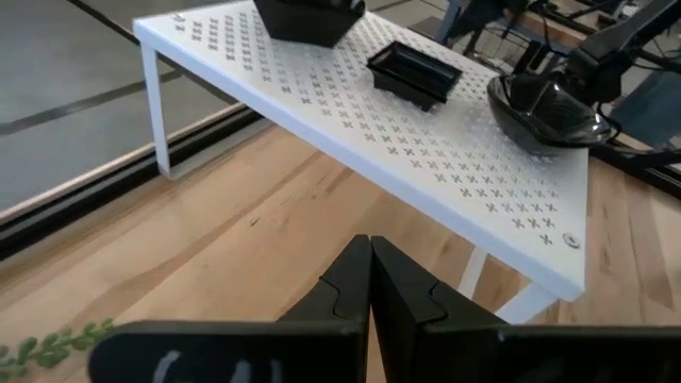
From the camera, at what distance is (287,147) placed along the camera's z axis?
0.421m

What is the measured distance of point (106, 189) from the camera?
0.981 ft

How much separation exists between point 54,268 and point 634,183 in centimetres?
80.2

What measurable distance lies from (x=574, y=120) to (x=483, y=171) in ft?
0.288

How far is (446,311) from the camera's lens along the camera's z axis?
0.202 ft

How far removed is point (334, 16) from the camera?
25.4 cm

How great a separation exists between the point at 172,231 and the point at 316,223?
13.2cm

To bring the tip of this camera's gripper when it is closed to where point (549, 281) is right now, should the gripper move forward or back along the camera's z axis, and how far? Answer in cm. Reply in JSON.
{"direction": "forward", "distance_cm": 6.1}

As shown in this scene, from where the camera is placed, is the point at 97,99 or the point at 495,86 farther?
the point at 97,99

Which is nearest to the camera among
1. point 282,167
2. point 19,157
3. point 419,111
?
point 419,111

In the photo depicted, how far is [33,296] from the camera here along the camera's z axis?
239 mm

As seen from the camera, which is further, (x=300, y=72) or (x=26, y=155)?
(x=26, y=155)

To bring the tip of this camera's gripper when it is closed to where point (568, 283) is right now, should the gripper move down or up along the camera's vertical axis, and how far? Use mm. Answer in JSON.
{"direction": "down", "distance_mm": 24}

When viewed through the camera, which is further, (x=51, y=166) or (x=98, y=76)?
(x=98, y=76)

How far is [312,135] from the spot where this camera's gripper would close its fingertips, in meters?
0.111

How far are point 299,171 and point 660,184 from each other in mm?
638

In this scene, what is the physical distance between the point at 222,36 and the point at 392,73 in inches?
4.94

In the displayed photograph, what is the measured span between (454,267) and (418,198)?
0.655 ft

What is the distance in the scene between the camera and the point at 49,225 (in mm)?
270

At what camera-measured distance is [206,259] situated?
0.291m

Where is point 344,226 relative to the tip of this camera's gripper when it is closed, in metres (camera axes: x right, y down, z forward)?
(-0.009, 0.013, 0.247)

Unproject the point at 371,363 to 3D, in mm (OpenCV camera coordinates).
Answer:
(22, 131, 266)

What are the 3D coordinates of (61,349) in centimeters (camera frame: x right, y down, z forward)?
(-18.0, 9.9, 21.8)

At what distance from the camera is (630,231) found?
0.488 meters

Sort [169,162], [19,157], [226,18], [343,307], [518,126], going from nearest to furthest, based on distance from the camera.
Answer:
[343,307] → [518,126] → [226,18] → [169,162] → [19,157]

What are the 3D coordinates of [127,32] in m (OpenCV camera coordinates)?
(-1.309, -0.984, 2.069)

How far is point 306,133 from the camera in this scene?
20.4 cm
